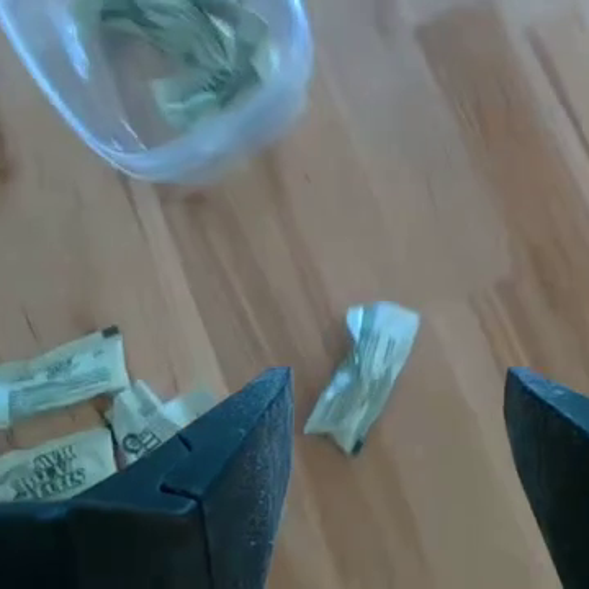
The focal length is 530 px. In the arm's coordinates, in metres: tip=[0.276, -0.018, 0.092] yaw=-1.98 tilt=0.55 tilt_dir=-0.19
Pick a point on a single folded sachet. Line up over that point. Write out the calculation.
Single folded sachet: pixel (364, 373)
Spot straight below the gripper: (414, 388)
Gap right in the picture ≈ -0.020 m
Gap up in the picture ≈ 0.006 m
Picture right, in the arm's axes = (cos(yaw), sin(yaw)) = (cos(-1.98), sin(-1.98)) = (-0.398, -0.917)
Picture up, in the arm's axes = (-sin(yaw), cos(yaw)) = (0.917, -0.398)
Move = gap right * picture right + gap up * picture up = -0.020 * (-0.398, -0.917) + 0.006 * (0.917, -0.398) = (0.013, 0.016) m
New position = tip + move = (0.276, -0.018) + (0.013, 0.016) = (0.289, -0.002) m
Distance to move = sqrt(0.013^2 + 0.016^2) = 0.021 m
Lined up before moving (within 0.02 m)? 0.021 >= 0.02, so no
